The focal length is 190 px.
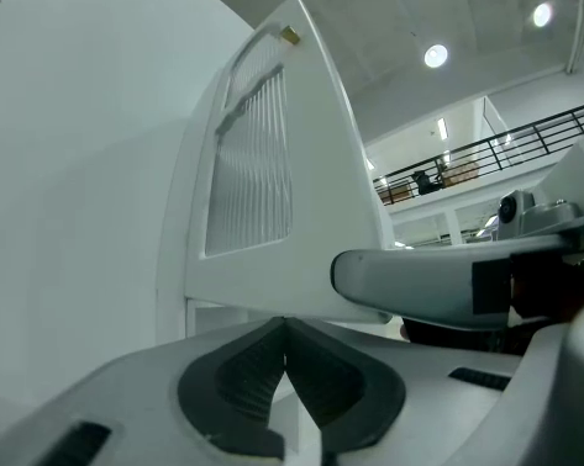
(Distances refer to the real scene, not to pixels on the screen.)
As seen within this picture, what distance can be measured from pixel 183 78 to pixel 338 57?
14.802 feet

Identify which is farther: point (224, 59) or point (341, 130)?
point (224, 59)

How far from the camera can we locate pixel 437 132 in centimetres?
390.0

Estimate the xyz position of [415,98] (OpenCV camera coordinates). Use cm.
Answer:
(304.1, -325.0, 346.3)

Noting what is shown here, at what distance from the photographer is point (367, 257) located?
84mm

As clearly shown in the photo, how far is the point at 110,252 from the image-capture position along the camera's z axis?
34.5 centimetres

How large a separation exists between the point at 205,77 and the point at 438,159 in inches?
209.52

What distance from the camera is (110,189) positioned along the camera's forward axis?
36.1 cm

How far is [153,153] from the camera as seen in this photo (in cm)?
46.0

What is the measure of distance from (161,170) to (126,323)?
1.438 feet

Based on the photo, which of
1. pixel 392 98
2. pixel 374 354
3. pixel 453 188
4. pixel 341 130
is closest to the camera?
pixel 374 354

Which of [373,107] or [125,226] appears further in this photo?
[373,107]

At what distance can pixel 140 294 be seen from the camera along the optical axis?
1.255ft

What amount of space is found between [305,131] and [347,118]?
0.04 m

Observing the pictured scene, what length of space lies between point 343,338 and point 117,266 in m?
0.53

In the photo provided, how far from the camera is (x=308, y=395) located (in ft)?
0.27

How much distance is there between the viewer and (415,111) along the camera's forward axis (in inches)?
142.69

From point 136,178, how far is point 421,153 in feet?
19.49

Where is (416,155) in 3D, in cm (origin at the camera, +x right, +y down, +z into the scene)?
(344.7, -209.3, 439.2)

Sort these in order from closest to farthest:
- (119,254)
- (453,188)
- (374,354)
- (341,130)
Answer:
(374,354) → (341,130) → (119,254) → (453,188)

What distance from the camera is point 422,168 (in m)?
4.10

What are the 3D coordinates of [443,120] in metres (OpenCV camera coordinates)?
(3.980, -2.887, 3.634)
